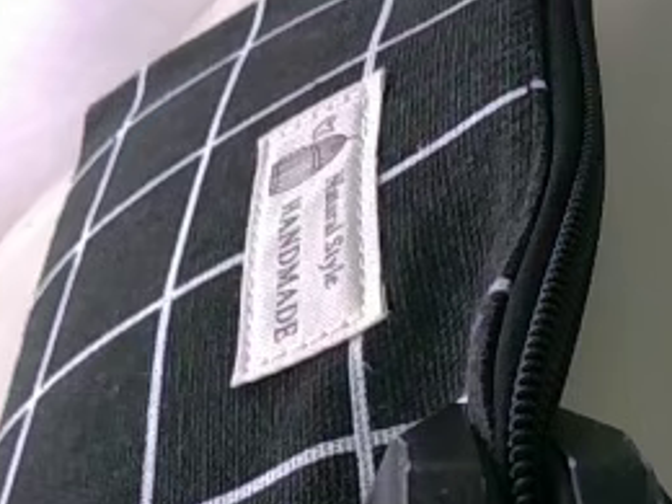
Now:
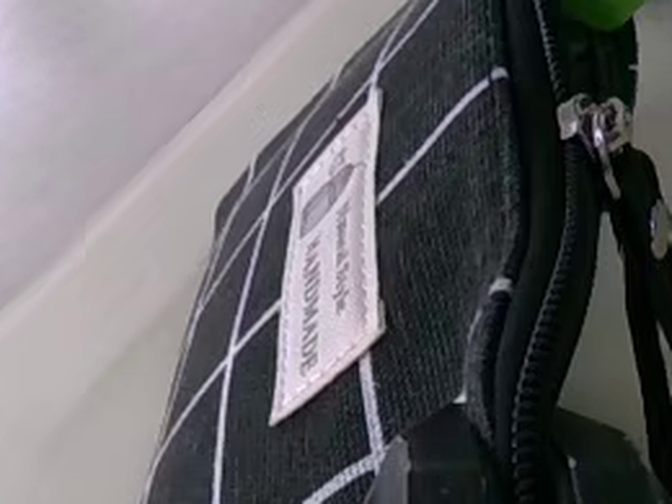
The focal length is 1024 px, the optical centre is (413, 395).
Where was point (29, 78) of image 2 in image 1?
out of view
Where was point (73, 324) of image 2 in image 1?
hidden
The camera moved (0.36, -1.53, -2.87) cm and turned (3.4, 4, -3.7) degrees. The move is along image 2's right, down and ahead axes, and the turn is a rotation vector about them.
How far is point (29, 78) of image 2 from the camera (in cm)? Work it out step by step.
In image 1: out of view, so can't triangulate
Depth: about 37.6 cm
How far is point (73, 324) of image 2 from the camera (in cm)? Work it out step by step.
In image 1: hidden, so can't triangulate
Depth: about 25.3 cm
